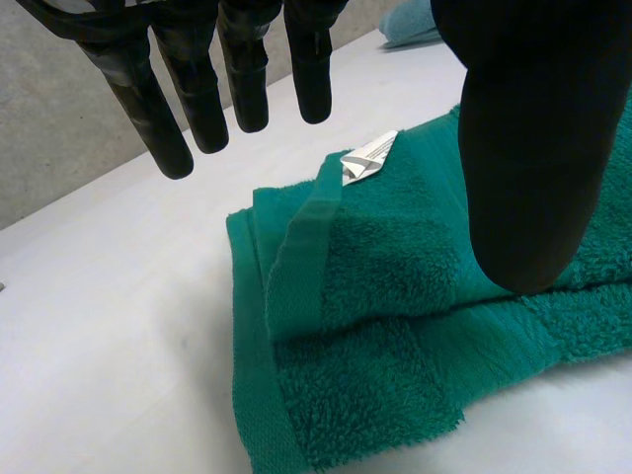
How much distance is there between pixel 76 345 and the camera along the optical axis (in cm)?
23.7

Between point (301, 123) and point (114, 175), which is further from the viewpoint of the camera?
point (114, 175)

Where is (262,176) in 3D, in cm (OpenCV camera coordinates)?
(-5.1, -5.9, 35.9)

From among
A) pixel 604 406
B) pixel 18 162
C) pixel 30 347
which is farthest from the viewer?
pixel 18 162

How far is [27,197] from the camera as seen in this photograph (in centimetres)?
57.1

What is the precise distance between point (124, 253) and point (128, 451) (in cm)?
20.0

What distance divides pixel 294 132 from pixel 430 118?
0.16 m

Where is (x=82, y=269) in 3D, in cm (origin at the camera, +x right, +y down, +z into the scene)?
(-20.0, 2.5, 32.8)

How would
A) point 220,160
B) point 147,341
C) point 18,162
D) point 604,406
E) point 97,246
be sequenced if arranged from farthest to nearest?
point 18,162 → point 220,160 → point 97,246 → point 147,341 → point 604,406

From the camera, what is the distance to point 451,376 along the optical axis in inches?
5.09

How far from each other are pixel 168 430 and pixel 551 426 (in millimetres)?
144

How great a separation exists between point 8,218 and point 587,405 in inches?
27.62

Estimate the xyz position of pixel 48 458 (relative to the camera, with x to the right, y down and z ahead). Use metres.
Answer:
(-0.119, 0.097, 0.171)

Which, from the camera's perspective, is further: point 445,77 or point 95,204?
point 95,204

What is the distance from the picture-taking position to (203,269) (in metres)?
0.26

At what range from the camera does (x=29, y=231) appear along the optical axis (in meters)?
0.49

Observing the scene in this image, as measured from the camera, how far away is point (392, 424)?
12.2cm

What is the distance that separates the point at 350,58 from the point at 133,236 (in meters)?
0.49

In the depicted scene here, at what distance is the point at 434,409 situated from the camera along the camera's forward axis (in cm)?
12.3

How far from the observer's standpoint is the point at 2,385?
22.8 centimetres

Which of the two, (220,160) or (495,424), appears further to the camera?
(220,160)

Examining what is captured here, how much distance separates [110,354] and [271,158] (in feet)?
0.77

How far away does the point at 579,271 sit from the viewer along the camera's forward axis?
13.4 cm
